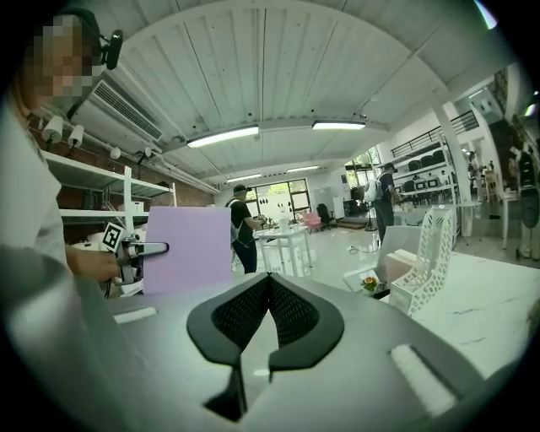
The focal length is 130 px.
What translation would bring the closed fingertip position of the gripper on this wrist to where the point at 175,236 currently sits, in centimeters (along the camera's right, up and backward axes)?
(-23.5, -1.2, -17.7)

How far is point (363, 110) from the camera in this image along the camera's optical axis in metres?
1.894

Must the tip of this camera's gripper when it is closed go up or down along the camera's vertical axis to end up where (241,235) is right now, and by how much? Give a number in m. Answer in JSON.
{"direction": "down", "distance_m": 0.259}

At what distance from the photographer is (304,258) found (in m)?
2.735

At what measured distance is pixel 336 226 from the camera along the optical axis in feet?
16.747

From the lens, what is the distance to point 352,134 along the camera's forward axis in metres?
2.887

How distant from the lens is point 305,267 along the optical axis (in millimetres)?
2300

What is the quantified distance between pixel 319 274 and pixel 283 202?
10.729 feet

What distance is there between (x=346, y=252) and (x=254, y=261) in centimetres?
205.5

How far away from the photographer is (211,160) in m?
3.341

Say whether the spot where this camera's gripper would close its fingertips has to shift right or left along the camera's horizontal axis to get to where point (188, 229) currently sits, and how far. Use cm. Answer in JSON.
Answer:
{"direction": "left", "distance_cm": 20.5}

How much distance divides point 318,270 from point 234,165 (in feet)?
12.488

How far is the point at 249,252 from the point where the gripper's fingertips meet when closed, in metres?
1.623

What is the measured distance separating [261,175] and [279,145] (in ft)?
5.071

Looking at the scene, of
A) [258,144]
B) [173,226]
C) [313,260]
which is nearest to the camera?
[173,226]

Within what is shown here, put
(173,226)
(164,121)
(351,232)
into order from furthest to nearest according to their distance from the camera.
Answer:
(351,232) > (164,121) > (173,226)

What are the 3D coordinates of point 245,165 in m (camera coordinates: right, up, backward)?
(-0.819, 1.512, -4.043)

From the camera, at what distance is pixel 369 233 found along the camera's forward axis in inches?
128.34

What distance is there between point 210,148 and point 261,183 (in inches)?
95.40

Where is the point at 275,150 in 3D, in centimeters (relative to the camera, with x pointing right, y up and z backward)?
(16.1, 177.6, -351.2)

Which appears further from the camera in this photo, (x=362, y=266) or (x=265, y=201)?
(x=265, y=201)

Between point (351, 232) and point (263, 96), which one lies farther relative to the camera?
point (351, 232)

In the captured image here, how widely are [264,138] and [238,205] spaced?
2.058 meters

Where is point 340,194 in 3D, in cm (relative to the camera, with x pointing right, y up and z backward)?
(301.1, 73.1, -503.6)

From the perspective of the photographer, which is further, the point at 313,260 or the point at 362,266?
the point at 313,260

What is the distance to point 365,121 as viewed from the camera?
2.298m

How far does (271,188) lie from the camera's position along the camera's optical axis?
4.868 meters
